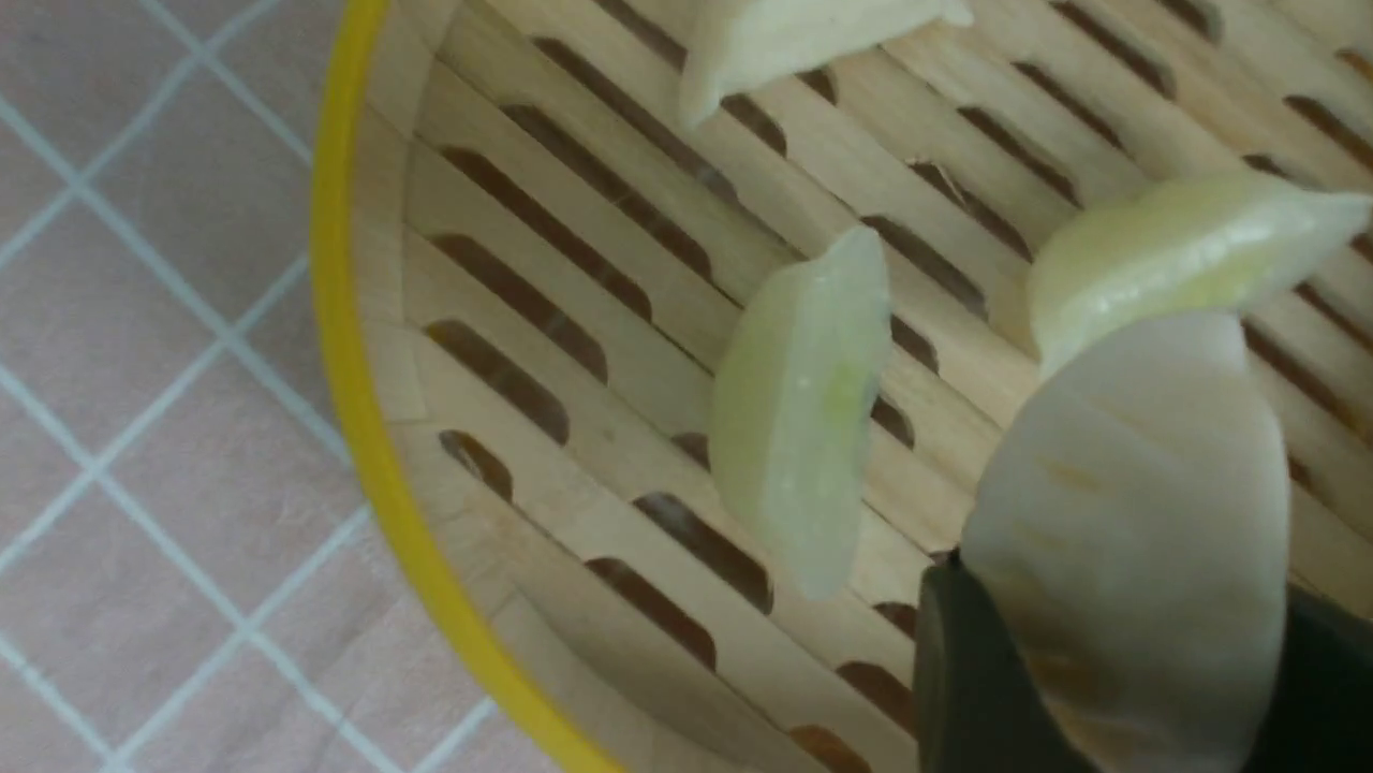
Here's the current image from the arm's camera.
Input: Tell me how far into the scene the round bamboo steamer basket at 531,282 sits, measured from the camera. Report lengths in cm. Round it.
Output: 19 cm
